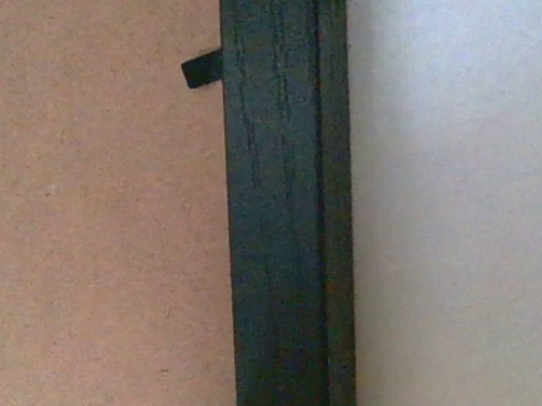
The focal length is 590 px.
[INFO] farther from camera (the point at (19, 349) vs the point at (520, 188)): point at (19, 349)
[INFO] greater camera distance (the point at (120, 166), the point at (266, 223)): point at (120, 166)
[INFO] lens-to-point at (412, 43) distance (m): 0.09
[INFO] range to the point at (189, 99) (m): 0.11
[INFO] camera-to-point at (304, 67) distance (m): 0.08
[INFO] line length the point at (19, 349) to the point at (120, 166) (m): 0.05
